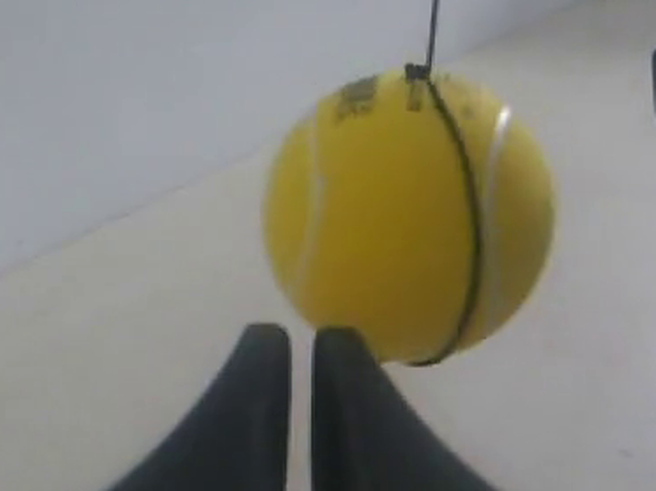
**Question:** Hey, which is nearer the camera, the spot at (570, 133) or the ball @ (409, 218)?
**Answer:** ball @ (409, 218)

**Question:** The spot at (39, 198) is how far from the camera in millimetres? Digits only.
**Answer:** 519

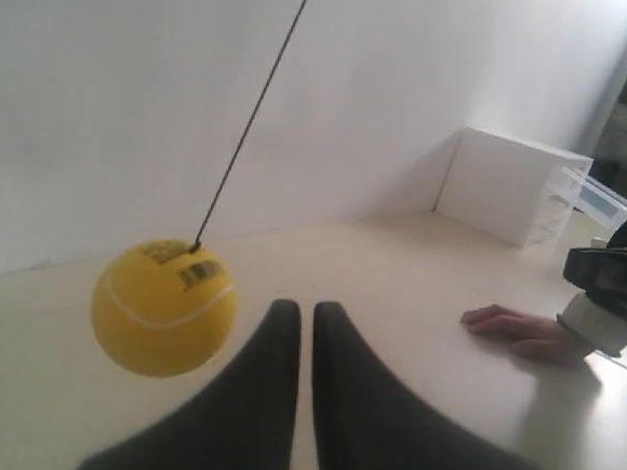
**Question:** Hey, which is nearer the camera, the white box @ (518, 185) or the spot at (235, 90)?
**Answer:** spot at (235, 90)

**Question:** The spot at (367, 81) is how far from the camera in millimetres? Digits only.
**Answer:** 897

